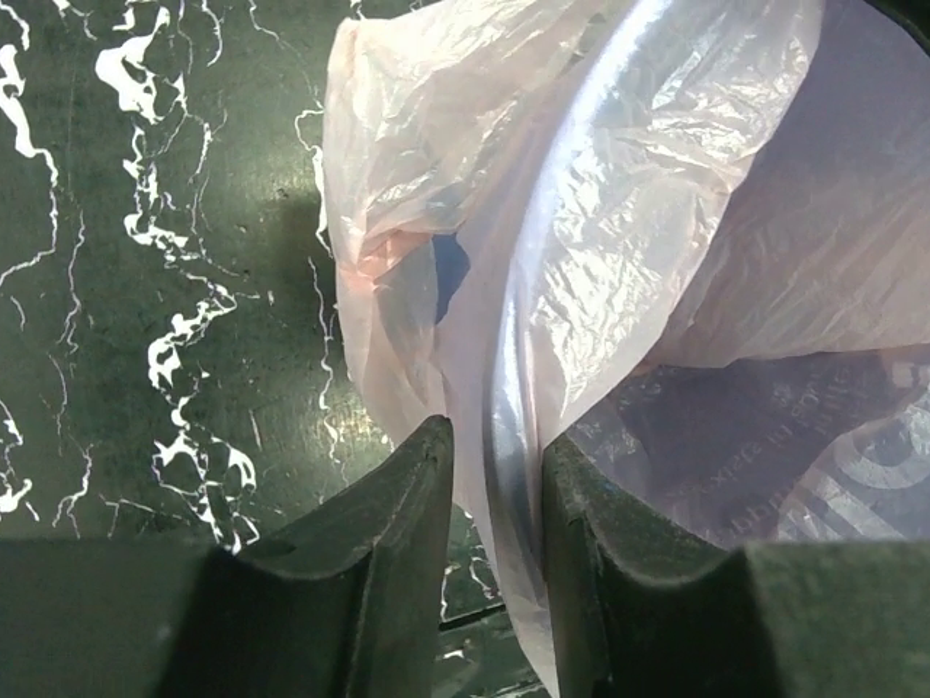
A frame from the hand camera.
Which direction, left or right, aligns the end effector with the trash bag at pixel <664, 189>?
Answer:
right
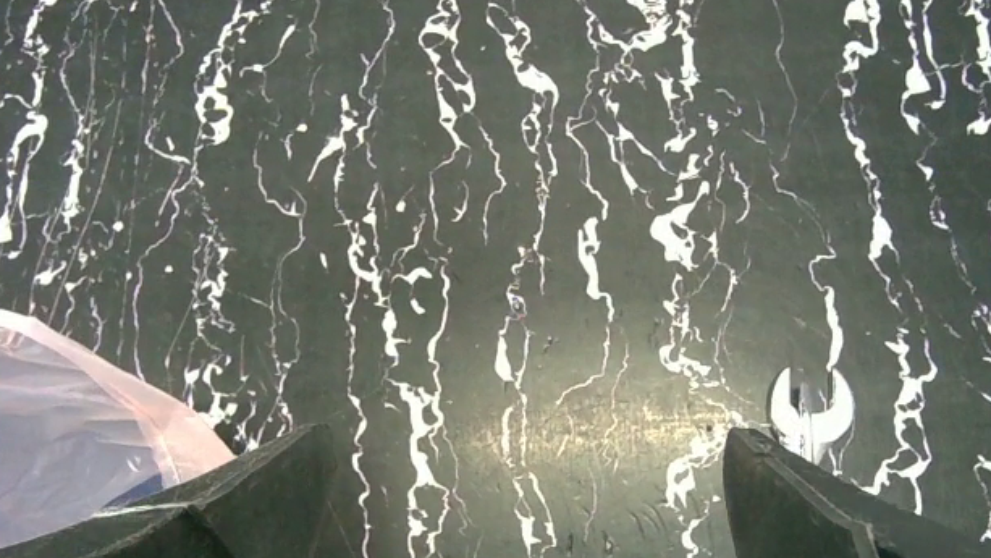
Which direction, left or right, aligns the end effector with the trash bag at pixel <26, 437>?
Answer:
left
